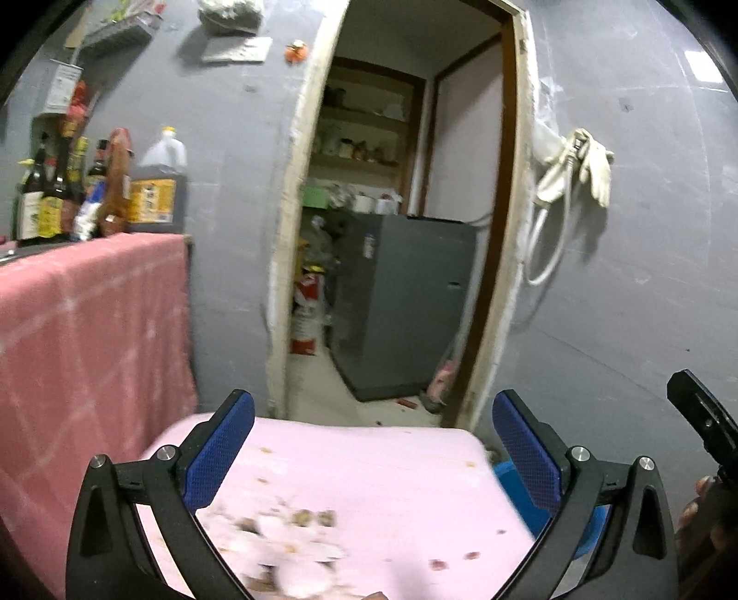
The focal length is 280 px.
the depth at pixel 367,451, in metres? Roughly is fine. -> about 0.35 m
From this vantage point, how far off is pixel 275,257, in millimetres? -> about 636 mm
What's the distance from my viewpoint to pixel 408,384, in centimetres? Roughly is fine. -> about 133 cm
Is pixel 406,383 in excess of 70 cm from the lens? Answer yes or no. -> yes
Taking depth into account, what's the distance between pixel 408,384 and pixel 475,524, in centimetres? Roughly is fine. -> about 111 cm
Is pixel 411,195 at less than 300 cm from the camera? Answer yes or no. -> yes
